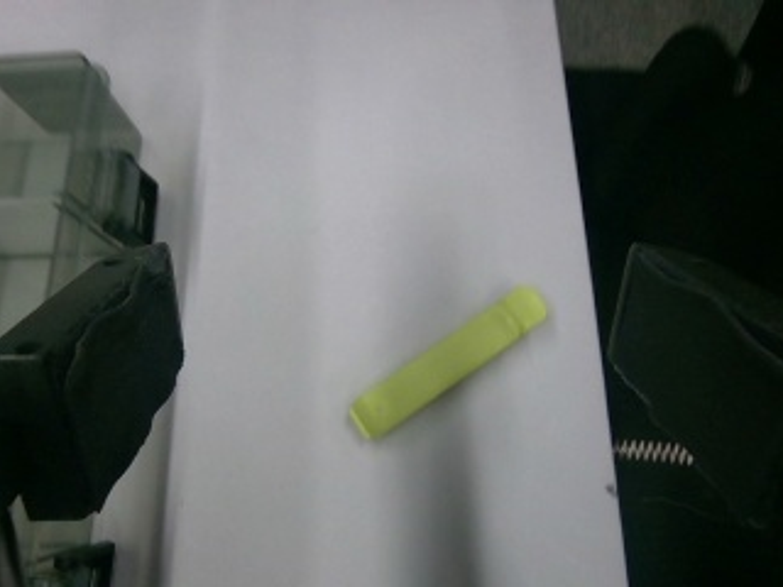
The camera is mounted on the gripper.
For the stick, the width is 0.014 m.
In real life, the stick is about 0.070 m long.
